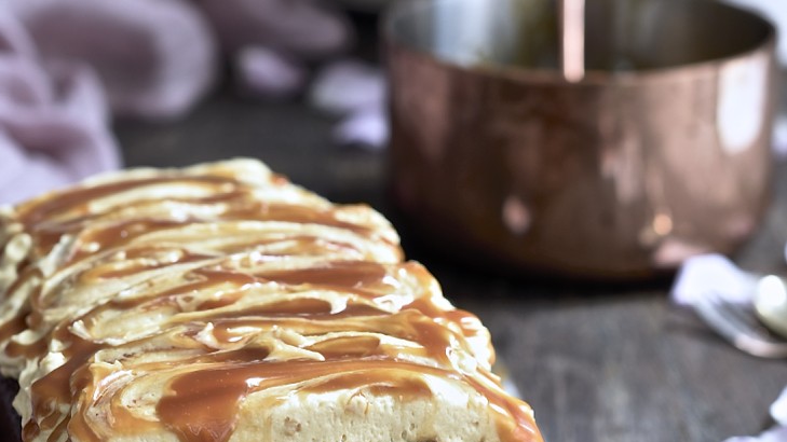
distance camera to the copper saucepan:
886 millimetres.
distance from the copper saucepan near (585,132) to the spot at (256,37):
351 millimetres.
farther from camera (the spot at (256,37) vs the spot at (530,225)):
The spot at (256,37).
